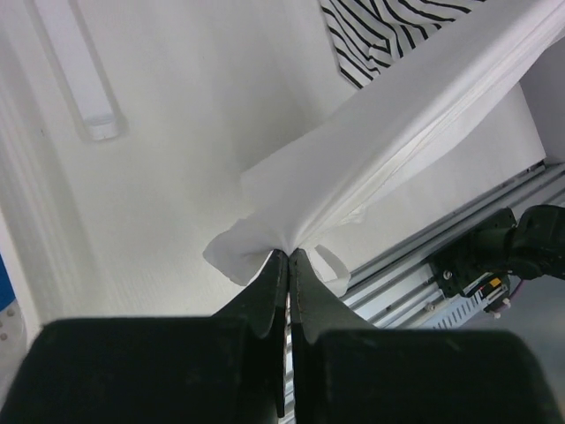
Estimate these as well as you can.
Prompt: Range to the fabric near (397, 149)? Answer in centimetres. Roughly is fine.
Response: 15

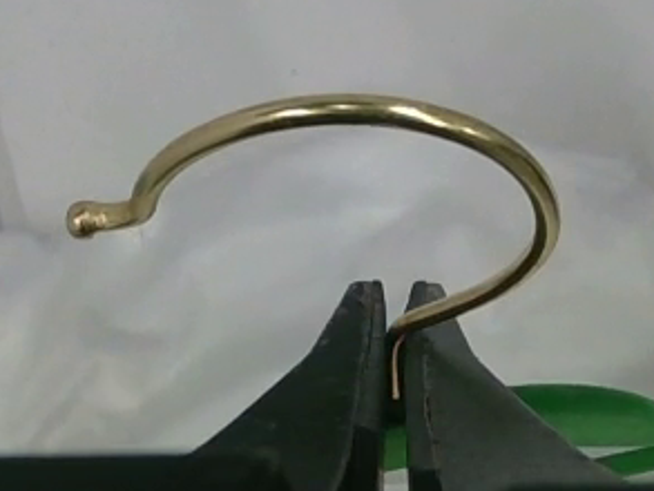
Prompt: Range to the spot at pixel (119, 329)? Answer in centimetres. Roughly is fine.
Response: 28

